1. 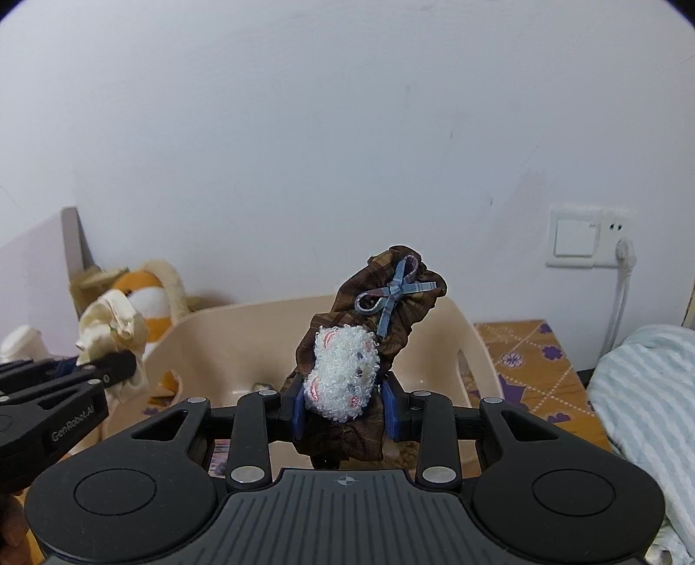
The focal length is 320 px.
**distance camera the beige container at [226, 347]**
roughly 36.3 cm

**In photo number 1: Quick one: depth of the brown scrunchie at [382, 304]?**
roughly 14.9 cm

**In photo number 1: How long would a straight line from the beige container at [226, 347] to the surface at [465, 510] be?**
roughly 35.3 cm

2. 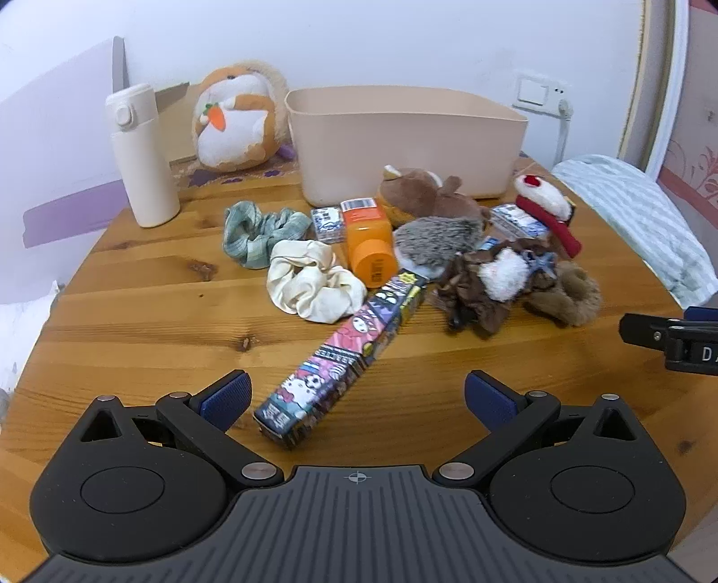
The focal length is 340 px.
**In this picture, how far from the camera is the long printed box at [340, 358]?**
roughly 20.5 cm

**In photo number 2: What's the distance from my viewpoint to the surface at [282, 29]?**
roughly 45.2 cm

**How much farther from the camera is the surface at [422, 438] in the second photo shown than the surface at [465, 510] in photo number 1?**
14.1 cm

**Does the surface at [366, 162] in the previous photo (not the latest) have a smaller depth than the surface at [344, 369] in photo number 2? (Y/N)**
N

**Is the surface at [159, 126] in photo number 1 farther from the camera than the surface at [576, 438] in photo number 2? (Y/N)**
Y

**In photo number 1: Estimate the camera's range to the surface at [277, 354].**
roughly 36.7 cm

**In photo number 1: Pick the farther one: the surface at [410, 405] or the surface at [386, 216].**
the surface at [386, 216]

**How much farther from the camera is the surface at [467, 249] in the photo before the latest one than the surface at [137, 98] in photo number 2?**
14.9 cm

